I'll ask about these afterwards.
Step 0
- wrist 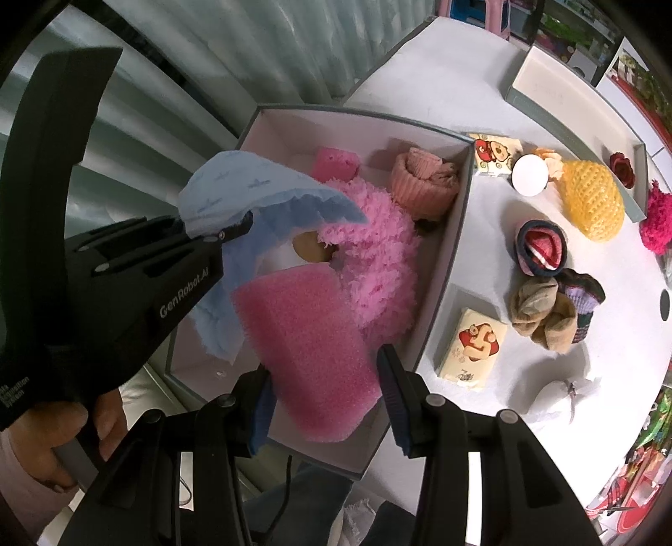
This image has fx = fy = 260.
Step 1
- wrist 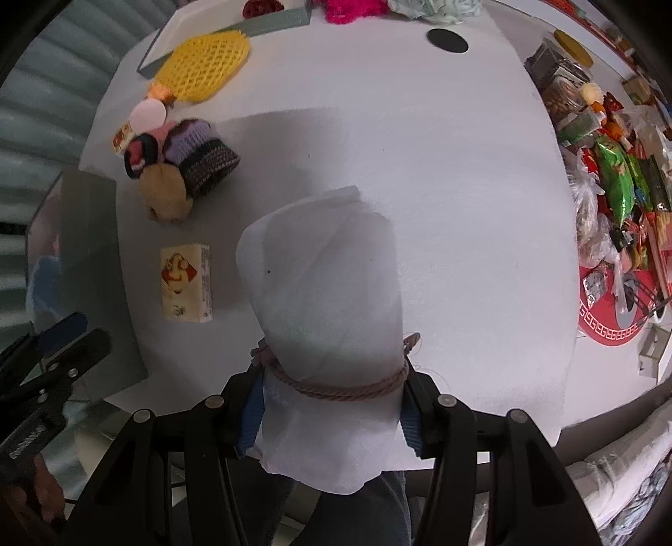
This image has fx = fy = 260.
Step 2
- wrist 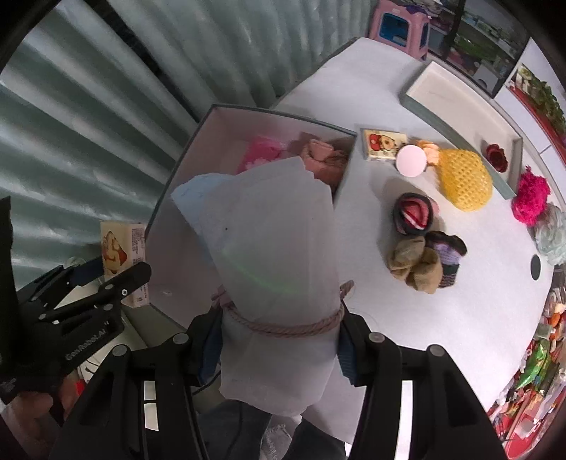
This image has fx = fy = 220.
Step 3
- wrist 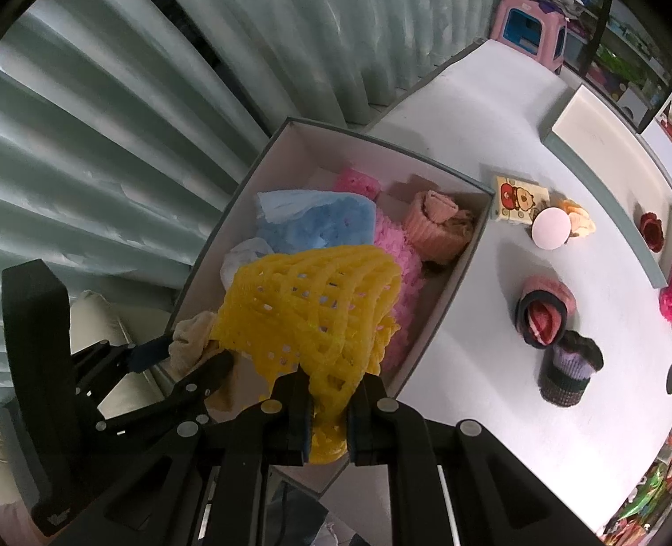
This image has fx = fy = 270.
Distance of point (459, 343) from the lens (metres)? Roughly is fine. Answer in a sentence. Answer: The camera is 0.26 m from point (459, 343).
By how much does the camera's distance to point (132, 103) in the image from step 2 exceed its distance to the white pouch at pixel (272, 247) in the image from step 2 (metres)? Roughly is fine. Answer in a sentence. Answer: Point (132, 103) in the image from step 2 is 0.35 m farther back.
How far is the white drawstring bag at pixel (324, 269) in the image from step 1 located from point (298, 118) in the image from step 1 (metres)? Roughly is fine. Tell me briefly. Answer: About 0.21 m apart.
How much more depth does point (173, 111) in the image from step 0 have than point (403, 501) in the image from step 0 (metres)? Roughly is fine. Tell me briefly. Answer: Estimated 0.21 m.
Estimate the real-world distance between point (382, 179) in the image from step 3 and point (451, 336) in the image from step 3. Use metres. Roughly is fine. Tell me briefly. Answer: ~0.18 m
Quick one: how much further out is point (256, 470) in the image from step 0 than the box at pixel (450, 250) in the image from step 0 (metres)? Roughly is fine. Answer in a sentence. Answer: Depth difference is 0.37 m.
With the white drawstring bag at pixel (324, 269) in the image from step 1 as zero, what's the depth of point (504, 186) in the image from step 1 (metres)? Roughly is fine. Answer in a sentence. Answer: Point (504, 186) in the image from step 1 is 0.10 m farther back.
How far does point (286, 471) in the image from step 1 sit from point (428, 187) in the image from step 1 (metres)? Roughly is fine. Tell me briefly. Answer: Somewhere around 0.22 m.
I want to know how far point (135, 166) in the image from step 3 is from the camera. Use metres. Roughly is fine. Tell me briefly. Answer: Somewhere near 0.50 m.
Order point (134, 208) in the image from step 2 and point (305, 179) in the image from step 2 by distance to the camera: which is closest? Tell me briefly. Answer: Going with point (305, 179) in the image from step 2.
